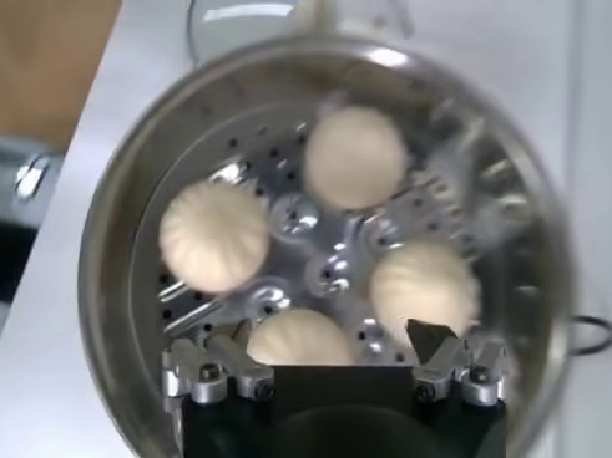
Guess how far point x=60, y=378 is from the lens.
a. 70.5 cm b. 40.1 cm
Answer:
b
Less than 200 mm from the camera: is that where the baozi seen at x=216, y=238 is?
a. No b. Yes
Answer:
a
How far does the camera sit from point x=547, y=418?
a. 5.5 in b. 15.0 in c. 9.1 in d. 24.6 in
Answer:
c
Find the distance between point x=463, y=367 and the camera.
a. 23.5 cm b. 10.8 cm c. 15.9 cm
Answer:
c
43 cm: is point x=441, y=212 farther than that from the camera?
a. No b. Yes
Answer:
a
